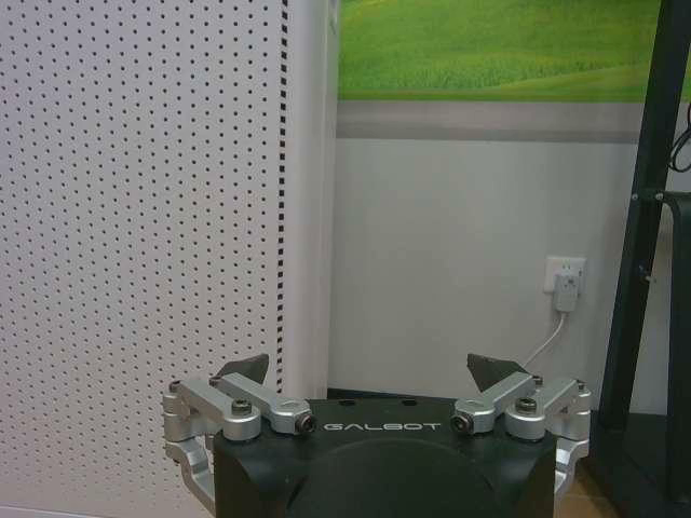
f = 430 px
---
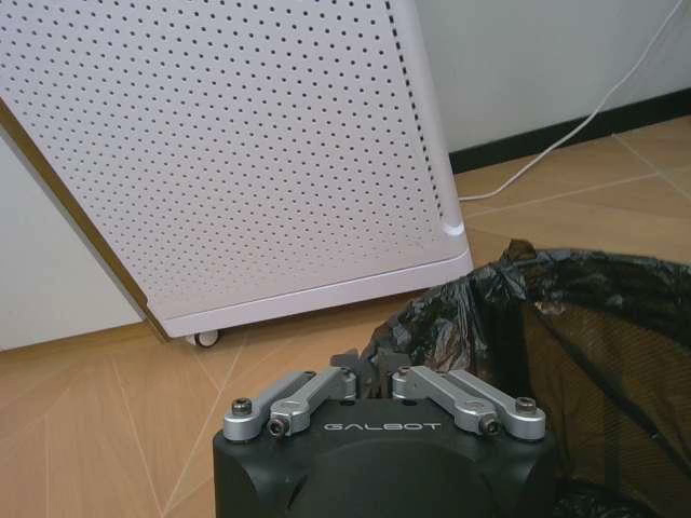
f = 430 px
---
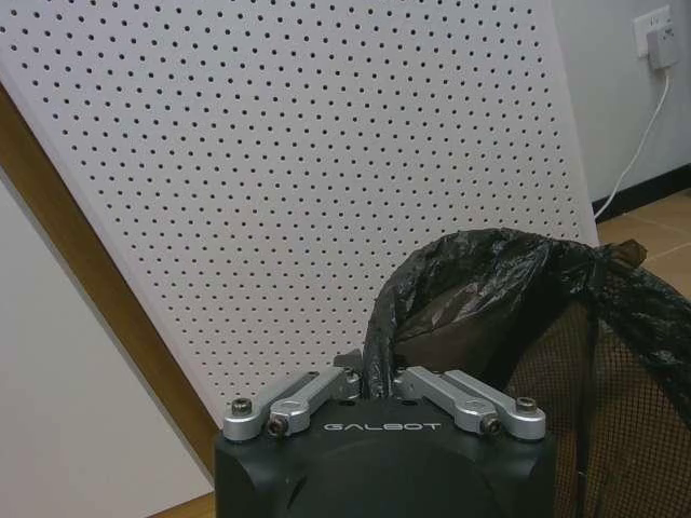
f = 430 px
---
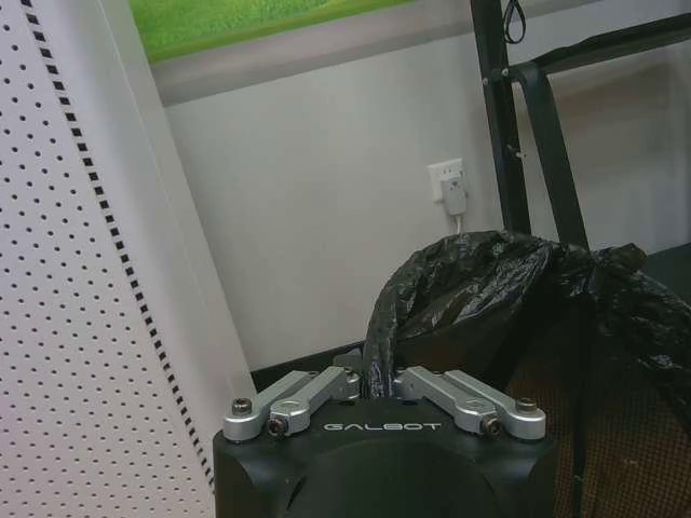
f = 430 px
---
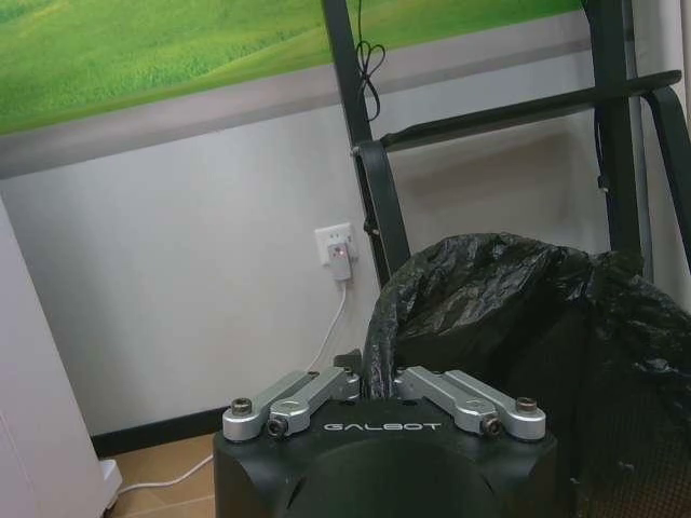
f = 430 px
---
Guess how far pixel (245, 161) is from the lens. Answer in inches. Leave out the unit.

37.0

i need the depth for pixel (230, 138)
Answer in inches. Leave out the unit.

36.5

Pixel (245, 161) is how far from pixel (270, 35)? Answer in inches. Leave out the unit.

10.6

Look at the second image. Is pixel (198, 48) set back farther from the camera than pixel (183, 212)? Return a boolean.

False

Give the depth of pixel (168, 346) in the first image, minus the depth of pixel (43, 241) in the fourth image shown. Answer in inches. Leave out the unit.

5.9

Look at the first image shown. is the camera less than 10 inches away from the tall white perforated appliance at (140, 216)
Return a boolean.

False

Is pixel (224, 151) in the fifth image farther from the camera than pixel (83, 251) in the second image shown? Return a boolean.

True

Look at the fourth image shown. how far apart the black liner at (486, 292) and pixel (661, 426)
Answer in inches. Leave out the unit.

5.5

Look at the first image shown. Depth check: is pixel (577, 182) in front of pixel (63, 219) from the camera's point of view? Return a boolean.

False

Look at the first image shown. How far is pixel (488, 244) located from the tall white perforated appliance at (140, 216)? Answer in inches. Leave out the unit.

30.0

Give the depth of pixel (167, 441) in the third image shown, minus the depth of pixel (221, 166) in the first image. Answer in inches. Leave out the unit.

3.2

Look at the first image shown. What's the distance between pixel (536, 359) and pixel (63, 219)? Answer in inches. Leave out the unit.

39.9

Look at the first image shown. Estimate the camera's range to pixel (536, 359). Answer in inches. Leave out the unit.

40.9

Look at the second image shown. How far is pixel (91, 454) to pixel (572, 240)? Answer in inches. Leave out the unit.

34.6

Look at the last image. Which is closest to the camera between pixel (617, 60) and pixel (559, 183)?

pixel (617, 60)

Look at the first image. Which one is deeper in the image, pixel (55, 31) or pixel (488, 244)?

pixel (488, 244)

